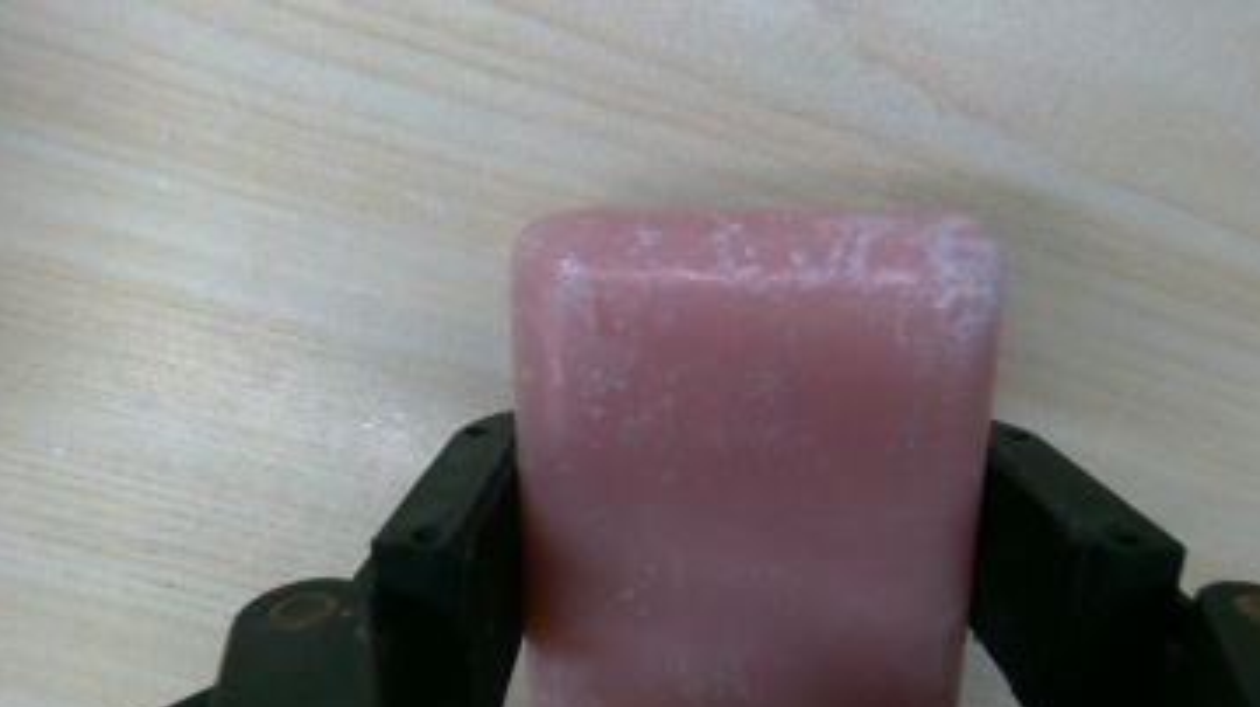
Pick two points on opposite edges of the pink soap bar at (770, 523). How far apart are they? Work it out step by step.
True size ~ 4.7 cm
Edges: (526, 523), (974, 523)
Size in pixels = 974 - 526 = 448 px
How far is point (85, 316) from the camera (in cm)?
11.3
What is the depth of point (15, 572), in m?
0.12
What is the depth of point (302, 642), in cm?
6.3
